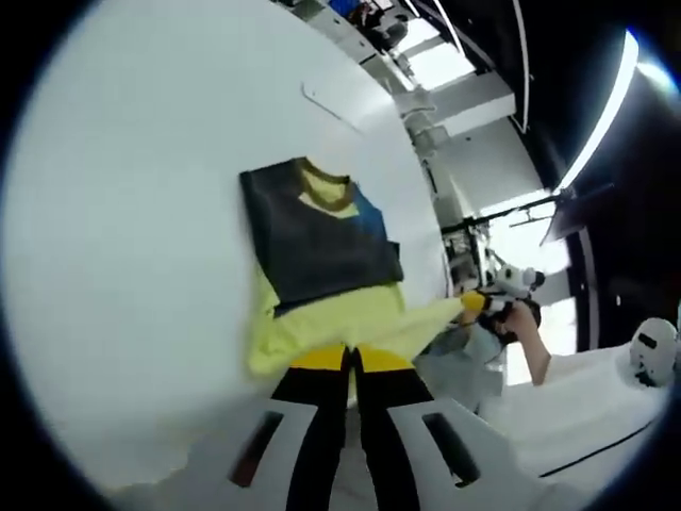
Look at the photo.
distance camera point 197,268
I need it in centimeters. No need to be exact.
Looks like 18 centimeters.
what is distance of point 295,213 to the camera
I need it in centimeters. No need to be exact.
28 centimeters from the camera.
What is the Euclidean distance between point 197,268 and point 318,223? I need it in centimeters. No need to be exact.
They're about 18 centimeters apart.
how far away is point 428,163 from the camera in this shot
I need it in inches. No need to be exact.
Close to 196 inches.
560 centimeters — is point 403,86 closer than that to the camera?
Yes
